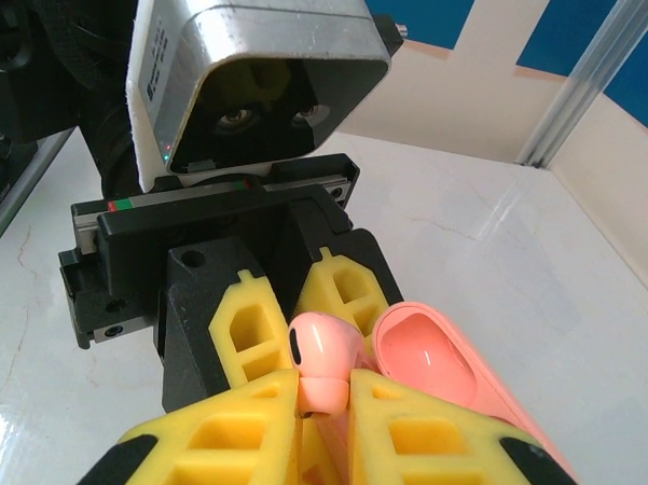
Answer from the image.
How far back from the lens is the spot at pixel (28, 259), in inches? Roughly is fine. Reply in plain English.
The depth of the spot at pixel (28, 259) is 13 inches.
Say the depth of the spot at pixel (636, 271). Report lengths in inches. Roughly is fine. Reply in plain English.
The depth of the spot at pixel (636, 271) is 23 inches.
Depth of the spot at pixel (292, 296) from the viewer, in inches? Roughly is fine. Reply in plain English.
The spot at pixel (292, 296) sits 5 inches from the camera.
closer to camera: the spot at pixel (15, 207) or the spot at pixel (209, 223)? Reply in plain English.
Looking at the spot at pixel (15, 207) and the spot at pixel (209, 223), what sits nearer the lens is the spot at pixel (209, 223).
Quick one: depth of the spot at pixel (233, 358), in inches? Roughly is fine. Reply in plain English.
The distance between the lens and the spot at pixel (233, 358) is 4 inches.
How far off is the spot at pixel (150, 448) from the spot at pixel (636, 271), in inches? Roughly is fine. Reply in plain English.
Going straight from the spot at pixel (636, 271) to the spot at pixel (150, 448) covers 27 inches.
